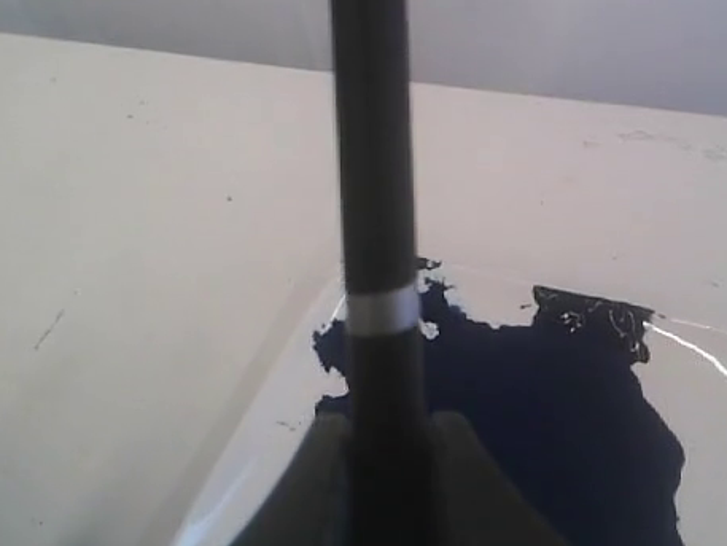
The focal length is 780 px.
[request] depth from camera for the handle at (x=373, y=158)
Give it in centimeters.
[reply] roughly 9.2 centimeters
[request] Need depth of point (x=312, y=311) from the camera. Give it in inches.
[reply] roughly 16.3 inches
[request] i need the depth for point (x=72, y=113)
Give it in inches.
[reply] roughly 23.4 inches
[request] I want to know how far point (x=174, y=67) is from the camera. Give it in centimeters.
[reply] roughly 61.4 centimeters
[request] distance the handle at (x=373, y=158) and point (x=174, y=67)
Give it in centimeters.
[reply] roughly 56.2 centimeters
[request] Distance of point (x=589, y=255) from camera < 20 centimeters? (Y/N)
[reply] N
